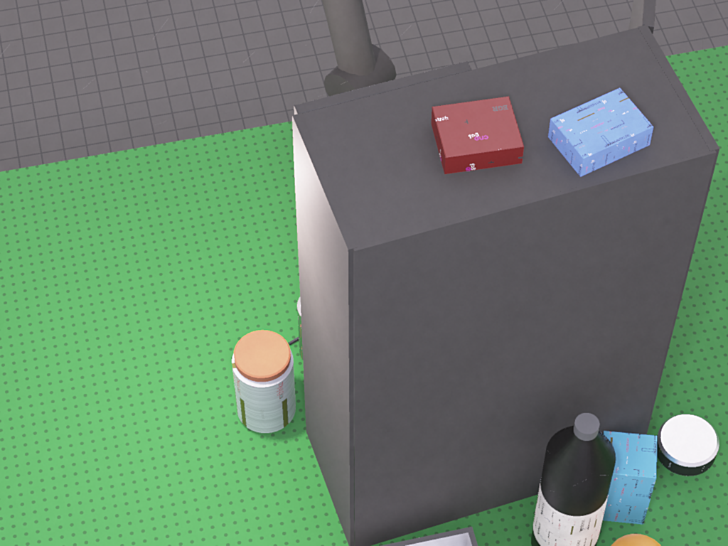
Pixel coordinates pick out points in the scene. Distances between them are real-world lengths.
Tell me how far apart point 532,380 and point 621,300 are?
16.3 centimetres

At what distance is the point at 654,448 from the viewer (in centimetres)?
238.3

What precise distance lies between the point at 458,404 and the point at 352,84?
636 mm

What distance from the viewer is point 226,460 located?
99.20 inches

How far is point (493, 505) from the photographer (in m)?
2.471

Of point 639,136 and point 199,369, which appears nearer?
point 639,136

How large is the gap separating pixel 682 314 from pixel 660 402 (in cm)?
15.8

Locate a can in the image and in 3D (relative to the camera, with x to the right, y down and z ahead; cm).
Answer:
[687, 444], at (44.6, 23.7, 249.6)

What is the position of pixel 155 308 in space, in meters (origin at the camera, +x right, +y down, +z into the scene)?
(-0.308, 0.052, 2.669)

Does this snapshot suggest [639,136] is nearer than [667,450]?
Yes

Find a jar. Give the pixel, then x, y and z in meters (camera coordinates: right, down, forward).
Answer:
[264, 381], at (-0.135, 0.146, 2.435)

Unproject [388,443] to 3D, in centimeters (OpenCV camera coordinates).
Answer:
(3.0, 21.1, 223.6)

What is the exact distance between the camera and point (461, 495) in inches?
95.03

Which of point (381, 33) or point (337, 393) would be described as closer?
point (337, 393)

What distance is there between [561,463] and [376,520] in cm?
29.0

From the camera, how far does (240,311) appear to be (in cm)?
266.6

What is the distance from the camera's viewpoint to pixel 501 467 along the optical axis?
7.835 ft

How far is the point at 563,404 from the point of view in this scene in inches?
90.83

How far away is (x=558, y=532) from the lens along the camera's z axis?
2.340m
